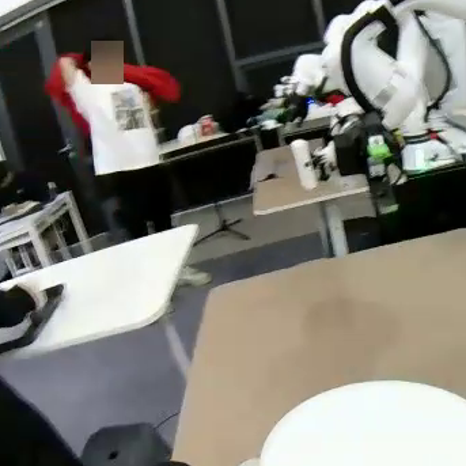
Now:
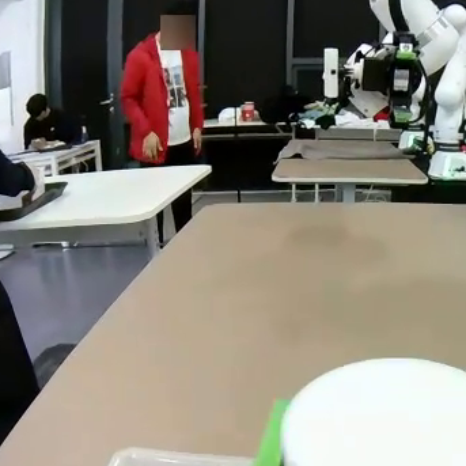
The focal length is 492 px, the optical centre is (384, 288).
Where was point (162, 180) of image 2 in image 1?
[154, 257]
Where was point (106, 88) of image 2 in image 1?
[61, 135]
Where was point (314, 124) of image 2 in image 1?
[274, 123]
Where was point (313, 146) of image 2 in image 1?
[283, 157]
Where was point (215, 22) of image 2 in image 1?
[152, 44]
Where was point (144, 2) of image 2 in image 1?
[77, 41]
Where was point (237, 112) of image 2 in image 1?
[195, 128]
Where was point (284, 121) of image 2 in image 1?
[245, 127]
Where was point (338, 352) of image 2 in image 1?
out of view
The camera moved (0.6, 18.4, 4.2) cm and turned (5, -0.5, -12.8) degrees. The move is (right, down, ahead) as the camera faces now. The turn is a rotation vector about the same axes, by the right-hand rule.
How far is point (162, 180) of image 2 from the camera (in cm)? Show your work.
In image 1: (154, 257)
Lens distortion: too large to triangulate
Estimated depth: about 122.4 cm
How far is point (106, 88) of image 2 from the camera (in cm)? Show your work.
In image 1: (61, 135)
Lens distortion: too large to triangulate
Estimated depth: about 405.2 cm
